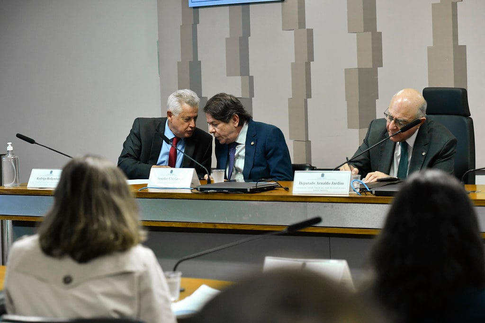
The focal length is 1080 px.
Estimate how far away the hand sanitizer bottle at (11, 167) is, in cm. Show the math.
Edges: (9, 142), (11, 187)
Actual size across the view: about 26.3 cm
Apparent size = sqrt((11 - 9)^2 + (187 - 142)^2) = 45 px
Distance from the camera = focal length * actual size / apparent size = 1080 * 26.3 / 45 = 631.2 cm
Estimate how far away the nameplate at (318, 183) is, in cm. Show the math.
Edges: (292, 182), (350, 183)
Actual size across the view: about 26.0 cm
Apparent size = sqrt((350 - 292)^2 + (183 - 182)^2) = 58 px
Distance from the camera = focal length * actual size / apparent size = 1080 * 26.0 / 58 = 484.1 cm
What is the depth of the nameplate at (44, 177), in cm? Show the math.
Edges: (29, 178), (59, 179)
Actual size across the view: about 16.7 cm
Apparent size = sqrt((59 - 29)^2 + (179 - 178)^2) = 30 px
Distance from the camera = focal length * actual size / apparent size = 1080 * 16.7 / 30 = 601.2 cm
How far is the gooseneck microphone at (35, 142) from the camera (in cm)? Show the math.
Edges: (16, 134), (72, 157)
Actual size across the view: about 34.2 cm
Apparent size = sqrt((72 - 16)^2 + (157 - 134)^2) = 61 px
Distance from the camera = focal length * actual size / apparent size = 1080 * 34.2 / 61 = 605.5 cm
